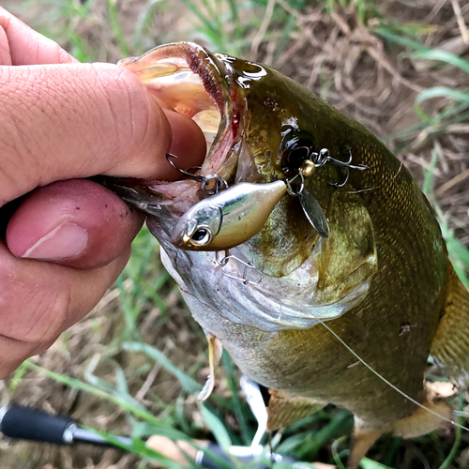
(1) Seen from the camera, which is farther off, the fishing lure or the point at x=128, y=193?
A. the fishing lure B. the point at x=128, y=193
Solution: B
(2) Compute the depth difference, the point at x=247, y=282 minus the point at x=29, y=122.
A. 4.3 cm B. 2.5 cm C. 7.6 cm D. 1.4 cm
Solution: A
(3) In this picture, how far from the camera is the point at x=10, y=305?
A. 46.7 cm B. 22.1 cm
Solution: B
